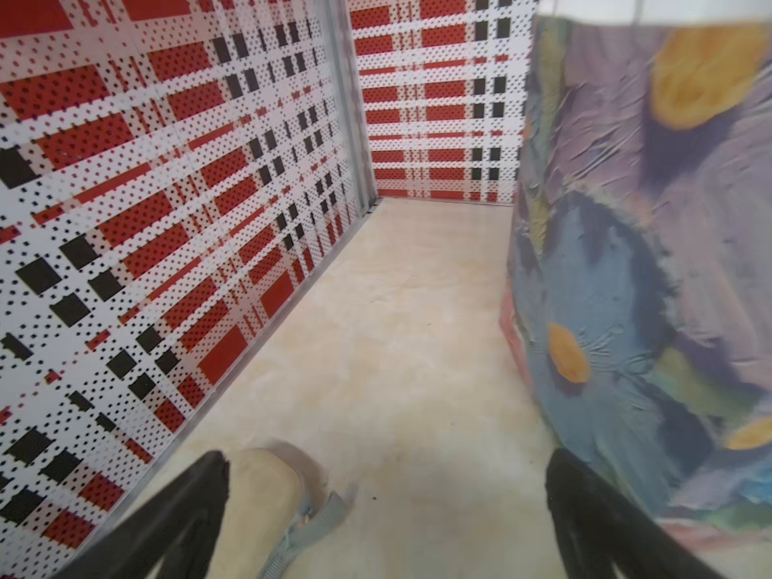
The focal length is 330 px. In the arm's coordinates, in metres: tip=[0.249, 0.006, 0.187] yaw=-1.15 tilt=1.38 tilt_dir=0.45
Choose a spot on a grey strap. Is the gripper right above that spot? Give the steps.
Grey strap: pixel (321, 522)
Spot straight below the gripper: below the picture
Error right in the picture ≈ -0.068 m
Error up in the picture ≈ 0.041 m
Picture right, in the arm's axes = (cos(yaw), sin(yaw)) = (cos(-1.15), sin(-1.15)) = (0.408, -0.913)
Picture up, in the arm's axes = (-sin(yaw), cos(yaw)) = (0.913, 0.408)
Move = error right × picture right + error up × picture up = -0.068 × (0.408, -0.913) + 0.041 × (0.913, 0.408) = (0.010, 0.079) m
New position = tip + move = (0.249, 0.006) + (0.010, 0.079) = (0.259, 0.085) m
Length of the move = √(0.010² + 0.079²) = 0.080 m
Lined up (within 0.02 m)? 0.080 ≥ 0.02, so no
